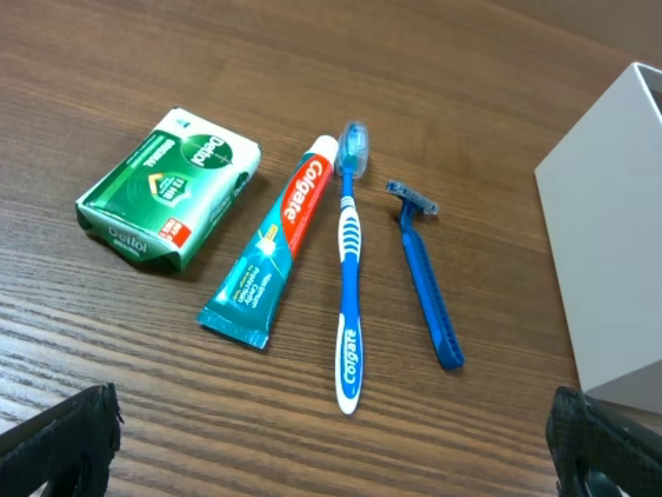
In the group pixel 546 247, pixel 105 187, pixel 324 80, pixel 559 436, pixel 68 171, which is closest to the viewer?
pixel 559 436

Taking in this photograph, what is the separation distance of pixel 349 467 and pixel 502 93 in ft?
1.19

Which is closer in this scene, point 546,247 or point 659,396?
point 659,396

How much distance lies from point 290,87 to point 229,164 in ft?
0.41

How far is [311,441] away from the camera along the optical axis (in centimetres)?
19.9

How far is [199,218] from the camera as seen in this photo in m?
0.22

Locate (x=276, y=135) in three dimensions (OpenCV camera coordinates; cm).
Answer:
(-3.7, -7.6, 30.5)

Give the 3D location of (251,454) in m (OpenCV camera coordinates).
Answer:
(-0.034, 0.087, 0.190)

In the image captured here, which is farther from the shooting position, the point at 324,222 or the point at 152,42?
the point at 152,42

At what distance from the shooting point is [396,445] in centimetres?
20.8

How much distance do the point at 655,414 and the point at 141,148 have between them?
32.2 cm

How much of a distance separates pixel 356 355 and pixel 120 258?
0.13 m

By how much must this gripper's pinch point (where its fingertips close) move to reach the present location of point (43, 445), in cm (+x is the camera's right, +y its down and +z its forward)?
(-4.7, -0.2, -2.3)

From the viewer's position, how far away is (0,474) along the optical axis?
64 millimetres

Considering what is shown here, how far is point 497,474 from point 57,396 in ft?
0.66

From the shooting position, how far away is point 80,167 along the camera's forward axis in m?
0.25

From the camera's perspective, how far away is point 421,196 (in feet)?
0.92

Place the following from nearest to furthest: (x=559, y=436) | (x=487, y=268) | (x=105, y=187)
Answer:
(x=559, y=436) → (x=105, y=187) → (x=487, y=268)

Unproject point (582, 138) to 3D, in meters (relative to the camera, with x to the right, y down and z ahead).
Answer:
(0.172, -0.075, 0.302)

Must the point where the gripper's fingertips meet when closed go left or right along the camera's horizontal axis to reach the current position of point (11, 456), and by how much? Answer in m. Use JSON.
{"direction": "left", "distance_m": 0.047}

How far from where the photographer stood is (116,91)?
11.36 inches

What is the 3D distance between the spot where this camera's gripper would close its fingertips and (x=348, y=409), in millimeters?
120

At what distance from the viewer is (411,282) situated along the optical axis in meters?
0.26

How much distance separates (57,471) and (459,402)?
7.63 inches

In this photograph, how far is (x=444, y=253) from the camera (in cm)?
28.4

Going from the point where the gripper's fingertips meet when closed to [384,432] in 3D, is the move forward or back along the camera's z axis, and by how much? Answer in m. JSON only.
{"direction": "forward", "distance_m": 0.114}

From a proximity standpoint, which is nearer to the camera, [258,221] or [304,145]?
[258,221]
